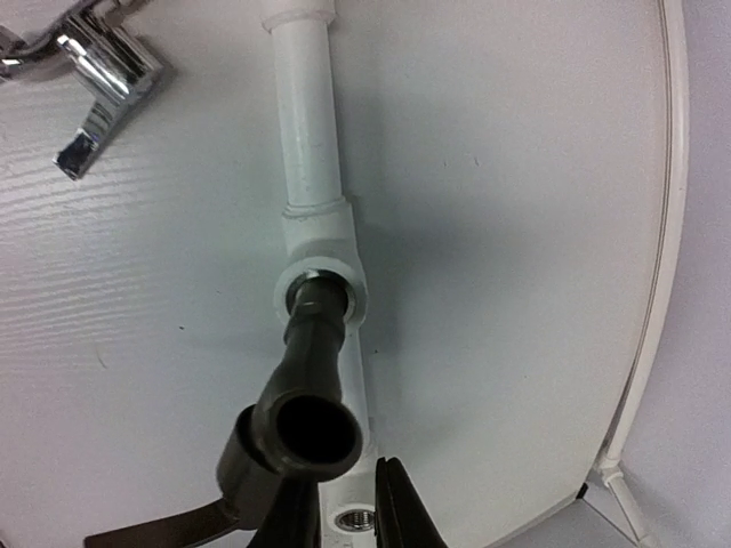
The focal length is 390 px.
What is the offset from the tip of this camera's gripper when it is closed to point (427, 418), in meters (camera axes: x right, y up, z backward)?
(0.051, -0.057, -0.187)

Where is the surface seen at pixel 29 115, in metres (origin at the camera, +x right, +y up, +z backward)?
(-0.152, 0.074, -0.127)

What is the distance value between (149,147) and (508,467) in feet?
1.371

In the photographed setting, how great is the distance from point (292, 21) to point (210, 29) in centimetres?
4.3

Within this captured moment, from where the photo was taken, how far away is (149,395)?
0.191 metres

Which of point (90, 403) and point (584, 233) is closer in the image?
point (90, 403)

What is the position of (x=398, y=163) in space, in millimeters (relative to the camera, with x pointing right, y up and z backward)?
(22, 61, -209)

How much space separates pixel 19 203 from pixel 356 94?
178 mm

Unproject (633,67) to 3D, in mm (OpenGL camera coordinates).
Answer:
(257, 193, -269)

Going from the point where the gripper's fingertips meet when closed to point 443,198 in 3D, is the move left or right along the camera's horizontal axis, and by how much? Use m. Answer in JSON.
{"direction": "right", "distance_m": 0.049}

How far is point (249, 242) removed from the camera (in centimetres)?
19.1

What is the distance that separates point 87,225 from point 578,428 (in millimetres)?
514

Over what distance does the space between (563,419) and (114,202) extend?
0.451m

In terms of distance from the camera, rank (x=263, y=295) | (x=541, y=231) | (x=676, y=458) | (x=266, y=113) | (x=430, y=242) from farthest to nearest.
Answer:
(x=676, y=458), (x=541, y=231), (x=430, y=242), (x=263, y=295), (x=266, y=113)

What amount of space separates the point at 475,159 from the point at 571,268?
145mm

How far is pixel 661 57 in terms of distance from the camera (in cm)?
28.5

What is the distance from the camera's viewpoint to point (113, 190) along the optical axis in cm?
15.6

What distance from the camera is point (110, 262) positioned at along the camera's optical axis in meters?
0.165

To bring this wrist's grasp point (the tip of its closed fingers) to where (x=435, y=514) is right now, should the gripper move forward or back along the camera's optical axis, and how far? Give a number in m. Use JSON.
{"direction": "back", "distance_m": 0.026}

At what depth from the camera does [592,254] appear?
0.307 meters

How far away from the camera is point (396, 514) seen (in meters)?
0.075

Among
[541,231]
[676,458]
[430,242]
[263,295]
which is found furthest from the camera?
[676,458]

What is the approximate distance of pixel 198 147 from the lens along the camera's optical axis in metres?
0.167

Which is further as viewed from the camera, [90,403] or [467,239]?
[467,239]

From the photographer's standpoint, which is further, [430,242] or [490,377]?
[490,377]

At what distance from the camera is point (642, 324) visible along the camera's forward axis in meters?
0.399

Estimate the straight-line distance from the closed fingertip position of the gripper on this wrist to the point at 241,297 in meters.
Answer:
0.127
